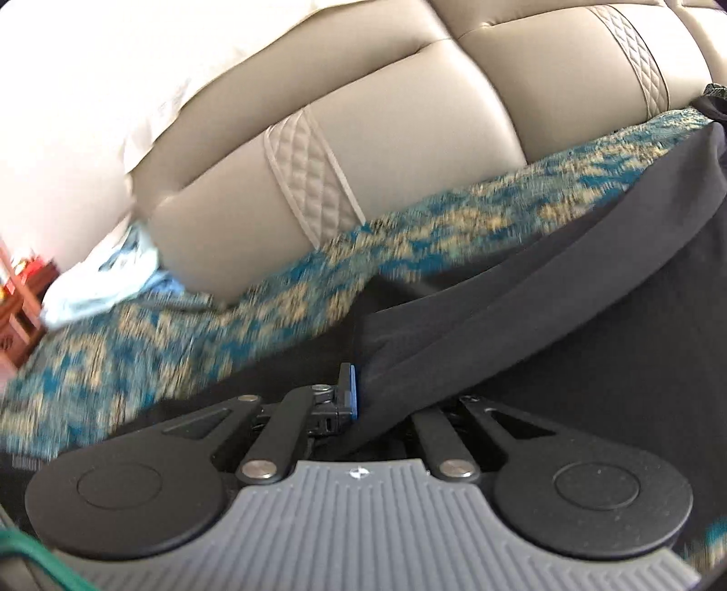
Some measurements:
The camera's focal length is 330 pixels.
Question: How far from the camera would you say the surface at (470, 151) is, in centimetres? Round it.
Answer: Around 46 centimetres.

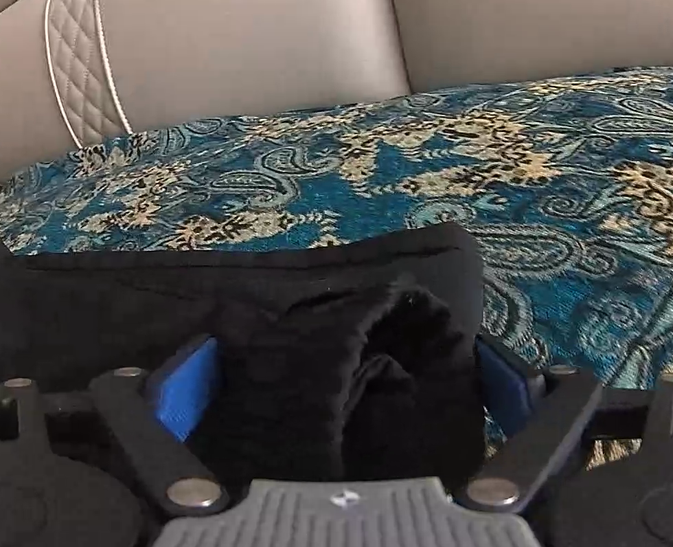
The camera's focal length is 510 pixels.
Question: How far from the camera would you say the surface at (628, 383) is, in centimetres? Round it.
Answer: Around 14 centimetres.

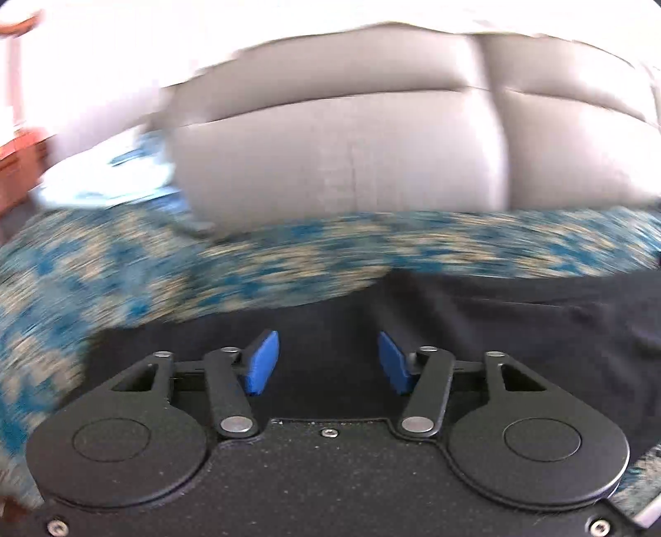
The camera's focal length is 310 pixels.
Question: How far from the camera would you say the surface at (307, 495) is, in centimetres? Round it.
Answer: Around 4 centimetres.

